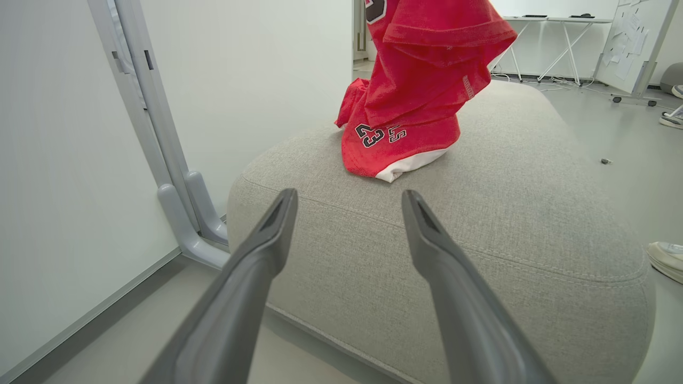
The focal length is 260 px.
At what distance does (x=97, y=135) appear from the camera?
0.428 metres

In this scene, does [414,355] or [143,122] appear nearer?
[414,355]

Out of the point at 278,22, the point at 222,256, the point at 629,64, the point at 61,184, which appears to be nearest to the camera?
the point at 61,184

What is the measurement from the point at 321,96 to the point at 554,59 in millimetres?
3317

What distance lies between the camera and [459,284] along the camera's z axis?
0.066 meters

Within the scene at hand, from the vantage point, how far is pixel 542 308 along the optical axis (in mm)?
227

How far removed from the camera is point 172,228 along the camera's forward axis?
1.925 feet

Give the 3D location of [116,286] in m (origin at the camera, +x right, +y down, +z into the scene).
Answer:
(-0.445, 0.200, 0.495)

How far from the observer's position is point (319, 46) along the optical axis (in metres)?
0.986

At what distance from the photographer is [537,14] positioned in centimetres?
277.7

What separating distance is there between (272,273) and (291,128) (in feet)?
2.917

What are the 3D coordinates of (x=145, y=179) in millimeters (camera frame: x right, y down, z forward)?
(-395, -11, 516)

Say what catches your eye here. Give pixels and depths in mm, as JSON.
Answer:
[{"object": "seat", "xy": [479, 213], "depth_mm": 273}, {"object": "T-shirt", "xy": [395, 146], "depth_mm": 338}]

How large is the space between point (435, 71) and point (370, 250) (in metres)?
0.208

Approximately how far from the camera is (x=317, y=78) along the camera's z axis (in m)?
1.021

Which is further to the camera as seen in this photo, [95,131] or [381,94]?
[95,131]

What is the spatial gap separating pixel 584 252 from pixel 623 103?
327.4 cm

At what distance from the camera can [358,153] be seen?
34.6cm
